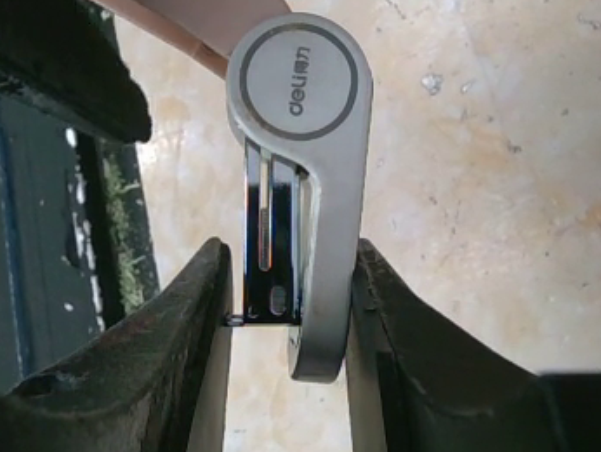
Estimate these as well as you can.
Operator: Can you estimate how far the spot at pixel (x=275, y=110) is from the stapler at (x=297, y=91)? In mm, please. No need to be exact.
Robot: 5mm
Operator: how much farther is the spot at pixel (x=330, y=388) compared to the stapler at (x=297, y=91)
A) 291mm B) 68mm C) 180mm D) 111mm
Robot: C)
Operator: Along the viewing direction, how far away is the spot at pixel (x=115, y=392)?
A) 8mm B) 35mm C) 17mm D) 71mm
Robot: D)
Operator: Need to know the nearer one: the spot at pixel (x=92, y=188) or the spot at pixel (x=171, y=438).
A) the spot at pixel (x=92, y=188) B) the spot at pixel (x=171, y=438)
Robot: B)
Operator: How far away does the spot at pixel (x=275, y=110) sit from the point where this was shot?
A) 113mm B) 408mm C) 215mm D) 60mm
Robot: A)
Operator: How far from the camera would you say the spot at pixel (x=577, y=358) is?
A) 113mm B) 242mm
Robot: B)
